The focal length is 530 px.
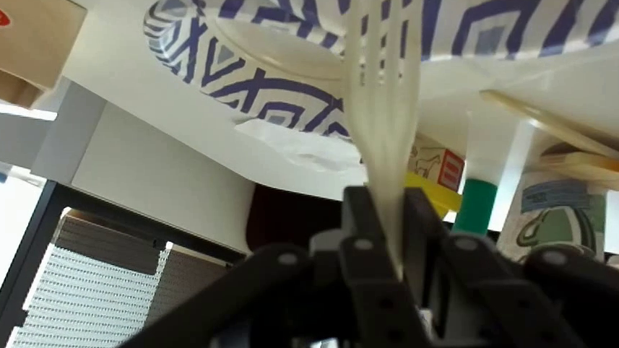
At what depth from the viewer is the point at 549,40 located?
7.06 inches

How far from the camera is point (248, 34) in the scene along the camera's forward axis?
31.4 cm

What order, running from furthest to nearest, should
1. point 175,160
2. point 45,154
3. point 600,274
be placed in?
point 175,160 > point 45,154 > point 600,274

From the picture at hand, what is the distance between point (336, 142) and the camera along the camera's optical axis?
0.47m

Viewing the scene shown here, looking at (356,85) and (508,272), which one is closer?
(508,272)

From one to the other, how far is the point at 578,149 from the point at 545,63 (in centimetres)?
9.4

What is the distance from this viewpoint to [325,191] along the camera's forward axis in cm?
72.0

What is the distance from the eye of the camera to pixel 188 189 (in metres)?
1.27

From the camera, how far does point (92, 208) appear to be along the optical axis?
1.12m

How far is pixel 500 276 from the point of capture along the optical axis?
0.373ft

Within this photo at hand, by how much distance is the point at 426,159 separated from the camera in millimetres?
415

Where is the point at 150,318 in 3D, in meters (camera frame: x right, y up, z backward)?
(-0.412, -0.375, -1.357)

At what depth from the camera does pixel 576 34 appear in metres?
0.17

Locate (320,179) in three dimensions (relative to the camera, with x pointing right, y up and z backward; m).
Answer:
(0.013, -0.007, -0.653)

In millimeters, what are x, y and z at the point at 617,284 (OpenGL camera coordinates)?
(64, -23, -113)

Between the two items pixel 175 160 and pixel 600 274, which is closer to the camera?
pixel 600 274

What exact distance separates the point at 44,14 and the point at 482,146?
0.31 meters

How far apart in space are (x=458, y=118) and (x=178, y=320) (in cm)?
29.0

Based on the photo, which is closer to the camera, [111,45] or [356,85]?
[356,85]

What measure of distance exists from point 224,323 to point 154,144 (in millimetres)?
1120

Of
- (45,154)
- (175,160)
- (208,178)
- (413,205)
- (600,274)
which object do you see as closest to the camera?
(600,274)

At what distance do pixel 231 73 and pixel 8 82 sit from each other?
9.21 inches

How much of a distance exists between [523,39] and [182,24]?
0.17m
